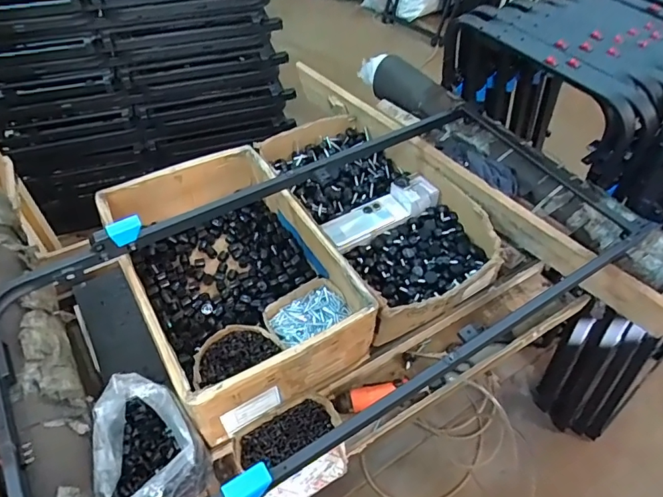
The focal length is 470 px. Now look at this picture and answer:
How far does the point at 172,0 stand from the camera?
144.9cm

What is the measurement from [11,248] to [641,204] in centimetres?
125.1

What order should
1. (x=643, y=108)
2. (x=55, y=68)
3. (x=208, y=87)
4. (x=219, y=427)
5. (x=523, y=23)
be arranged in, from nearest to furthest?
(x=219, y=427), (x=643, y=108), (x=523, y=23), (x=55, y=68), (x=208, y=87)

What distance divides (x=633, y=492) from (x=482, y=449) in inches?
18.22

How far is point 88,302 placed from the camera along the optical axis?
3.377ft

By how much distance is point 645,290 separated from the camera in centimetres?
83.7

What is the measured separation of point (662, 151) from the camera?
94.7cm

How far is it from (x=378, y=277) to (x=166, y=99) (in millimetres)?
1089

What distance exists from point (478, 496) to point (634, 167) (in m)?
0.914

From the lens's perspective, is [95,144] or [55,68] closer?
[55,68]

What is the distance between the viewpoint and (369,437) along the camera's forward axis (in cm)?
84.4

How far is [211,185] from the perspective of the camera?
110.9 cm

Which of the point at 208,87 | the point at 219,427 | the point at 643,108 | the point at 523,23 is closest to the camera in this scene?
the point at 219,427

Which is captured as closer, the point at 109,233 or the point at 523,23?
the point at 109,233

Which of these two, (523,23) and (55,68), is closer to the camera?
(523,23)

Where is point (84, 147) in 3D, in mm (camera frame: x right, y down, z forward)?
(-881, -362, 1718)

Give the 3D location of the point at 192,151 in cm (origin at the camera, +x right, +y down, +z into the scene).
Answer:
(-51.8, -36.3, 178.3)

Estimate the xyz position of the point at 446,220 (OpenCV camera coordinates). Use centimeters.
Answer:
(26.8, -6.6, 110.1)

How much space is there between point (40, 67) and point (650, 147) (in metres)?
1.640

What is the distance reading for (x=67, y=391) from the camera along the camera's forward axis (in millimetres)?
707

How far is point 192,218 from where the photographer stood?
111.7 cm

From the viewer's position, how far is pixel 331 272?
0.941 m

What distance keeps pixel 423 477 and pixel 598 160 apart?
1.025m
